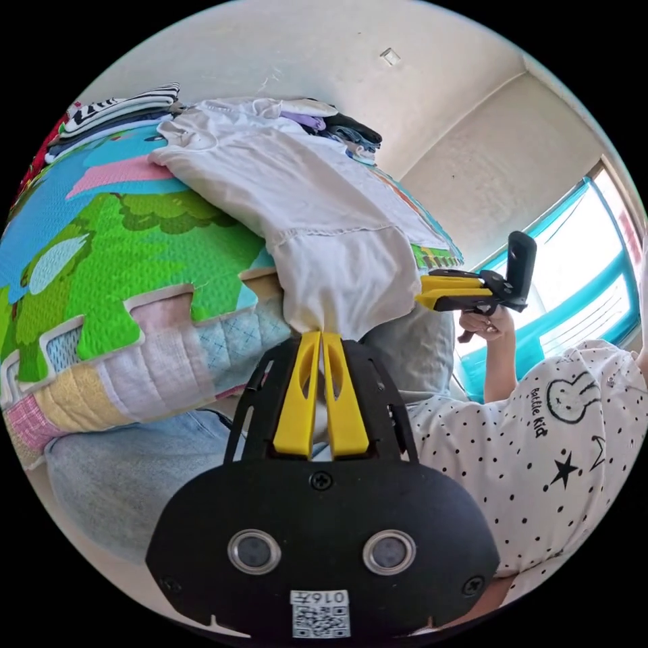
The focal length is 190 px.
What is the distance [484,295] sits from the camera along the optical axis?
0.603 ft

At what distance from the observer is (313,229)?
0.521 ft

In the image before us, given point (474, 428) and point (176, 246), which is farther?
point (474, 428)

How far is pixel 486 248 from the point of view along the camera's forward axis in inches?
45.44

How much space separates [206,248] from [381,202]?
388 mm

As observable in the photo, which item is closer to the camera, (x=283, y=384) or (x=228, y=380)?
(x=283, y=384)

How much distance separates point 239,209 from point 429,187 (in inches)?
75.11

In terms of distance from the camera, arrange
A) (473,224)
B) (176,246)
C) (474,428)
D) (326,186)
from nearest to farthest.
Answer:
(176,246), (474,428), (326,186), (473,224)

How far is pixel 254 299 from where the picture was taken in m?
0.124

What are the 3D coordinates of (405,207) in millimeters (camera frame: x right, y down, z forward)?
(241, -372, 475)

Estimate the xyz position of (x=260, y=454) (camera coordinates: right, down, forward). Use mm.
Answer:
(-23, 43, 56)

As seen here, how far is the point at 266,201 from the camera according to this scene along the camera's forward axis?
0.501 ft

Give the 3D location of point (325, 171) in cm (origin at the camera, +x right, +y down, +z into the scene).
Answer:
(0.1, -28.7, 27.3)

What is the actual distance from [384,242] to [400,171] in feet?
5.927

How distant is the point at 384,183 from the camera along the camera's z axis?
21.04 inches

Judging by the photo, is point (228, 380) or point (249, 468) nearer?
point (249, 468)

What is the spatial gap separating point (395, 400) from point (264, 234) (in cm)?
14.4

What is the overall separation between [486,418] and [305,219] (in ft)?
1.110

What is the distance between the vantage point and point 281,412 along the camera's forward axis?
0.239 feet

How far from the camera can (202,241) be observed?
11.7cm

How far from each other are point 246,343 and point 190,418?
18.1 cm

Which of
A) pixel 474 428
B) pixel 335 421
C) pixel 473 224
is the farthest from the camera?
pixel 473 224

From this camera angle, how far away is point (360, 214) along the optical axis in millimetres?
223
